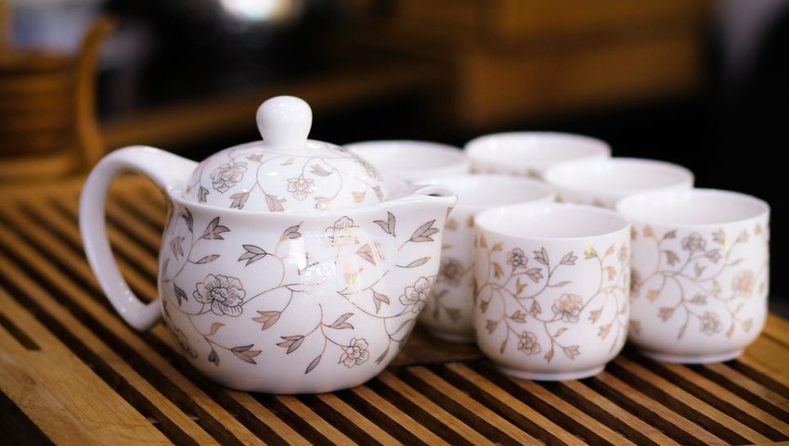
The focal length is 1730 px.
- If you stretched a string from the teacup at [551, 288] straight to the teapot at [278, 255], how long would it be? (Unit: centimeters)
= 12.3
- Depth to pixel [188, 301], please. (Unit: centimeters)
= 74.4
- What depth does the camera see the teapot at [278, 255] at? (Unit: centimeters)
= 72.4
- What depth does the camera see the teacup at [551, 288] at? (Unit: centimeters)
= 75.7
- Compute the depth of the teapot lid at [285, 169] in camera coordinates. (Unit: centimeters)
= 73.7
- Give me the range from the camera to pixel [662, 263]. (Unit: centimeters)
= 78.6
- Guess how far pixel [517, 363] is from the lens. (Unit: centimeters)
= 77.6
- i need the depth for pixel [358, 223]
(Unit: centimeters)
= 73.4
